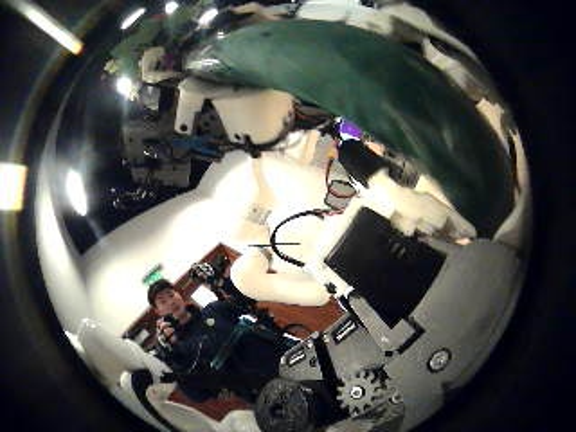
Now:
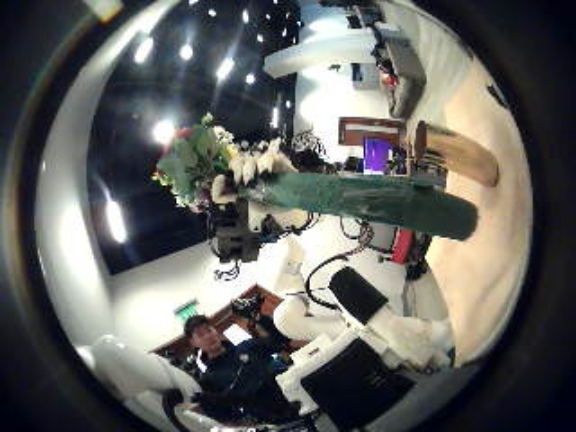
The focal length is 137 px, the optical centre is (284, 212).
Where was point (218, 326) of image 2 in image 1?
[182, 292]
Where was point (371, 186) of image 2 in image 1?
moved
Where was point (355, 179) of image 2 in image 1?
moved
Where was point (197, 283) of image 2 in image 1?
[160, 246]
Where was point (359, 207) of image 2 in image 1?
moved
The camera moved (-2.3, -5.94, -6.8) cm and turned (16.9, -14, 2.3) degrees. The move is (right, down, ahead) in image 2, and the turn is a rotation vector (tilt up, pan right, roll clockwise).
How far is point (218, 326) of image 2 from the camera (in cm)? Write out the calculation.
Same point in image 1: (182, 292)
Lens distortion: too large to triangulate
Estimated depth ≈ 116.8 cm
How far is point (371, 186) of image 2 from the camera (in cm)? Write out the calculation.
Same point in image 1: it moved, so can't triangulate
Estimated depth ≈ 8.7 cm
